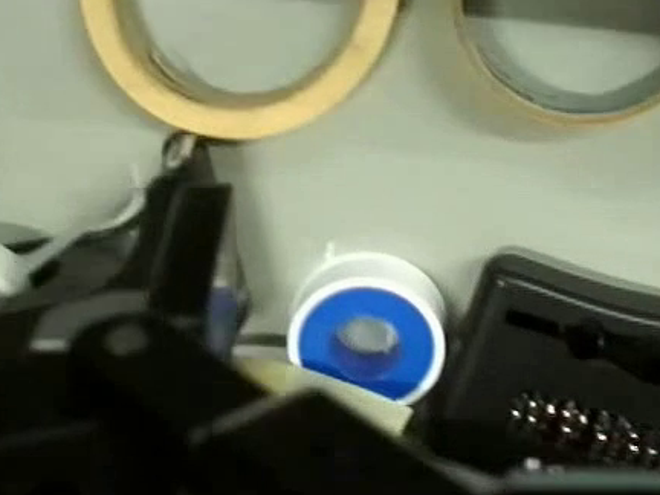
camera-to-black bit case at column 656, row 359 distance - 0.397 metres
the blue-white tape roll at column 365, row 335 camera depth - 0.409 metres
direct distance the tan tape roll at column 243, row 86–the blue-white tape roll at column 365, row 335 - 0.100 metres
